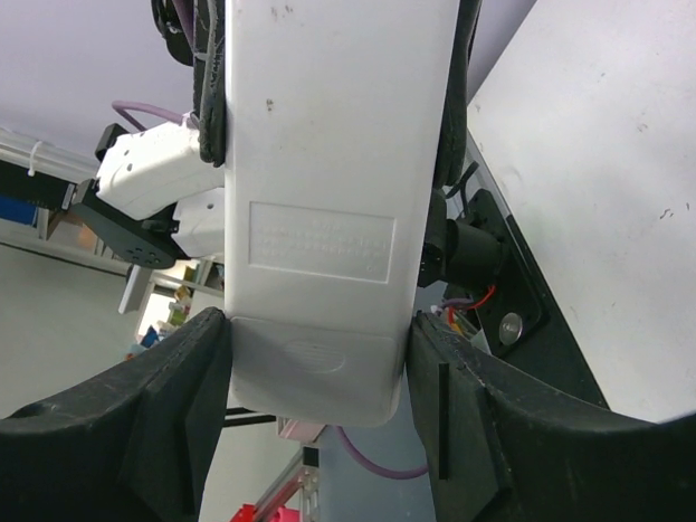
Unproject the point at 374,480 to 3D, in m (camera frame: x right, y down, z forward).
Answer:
(0.033, 0.276, 0.612)

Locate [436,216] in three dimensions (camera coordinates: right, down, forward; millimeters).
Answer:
(80, -41, 447)

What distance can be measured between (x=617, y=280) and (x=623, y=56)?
0.209 metres

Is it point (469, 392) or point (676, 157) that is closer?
point (469, 392)

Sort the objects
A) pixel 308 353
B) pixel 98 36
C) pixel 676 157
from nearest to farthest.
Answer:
pixel 308 353, pixel 676 157, pixel 98 36

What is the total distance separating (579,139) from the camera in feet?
1.490

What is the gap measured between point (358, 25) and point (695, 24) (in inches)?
15.77

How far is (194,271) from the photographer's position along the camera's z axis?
2.405 m

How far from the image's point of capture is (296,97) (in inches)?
4.22

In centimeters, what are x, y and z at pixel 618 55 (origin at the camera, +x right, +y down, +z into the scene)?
(24.2, -18.4, 43.9)

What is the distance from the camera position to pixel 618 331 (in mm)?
357

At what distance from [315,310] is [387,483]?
522 mm

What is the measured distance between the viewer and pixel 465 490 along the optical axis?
90 mm

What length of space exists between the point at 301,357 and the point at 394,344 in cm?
2.7

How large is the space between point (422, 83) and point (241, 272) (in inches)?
2.52

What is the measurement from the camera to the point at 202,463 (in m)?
0.112

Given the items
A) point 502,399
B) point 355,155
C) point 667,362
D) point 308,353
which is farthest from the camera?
point 667,362

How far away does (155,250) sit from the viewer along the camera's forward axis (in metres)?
0.472

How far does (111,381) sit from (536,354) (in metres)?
0.398

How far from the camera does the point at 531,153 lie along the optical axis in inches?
20.24

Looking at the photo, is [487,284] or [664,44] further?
[487,284]

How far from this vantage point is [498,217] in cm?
52.0

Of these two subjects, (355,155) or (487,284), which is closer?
(355,155)
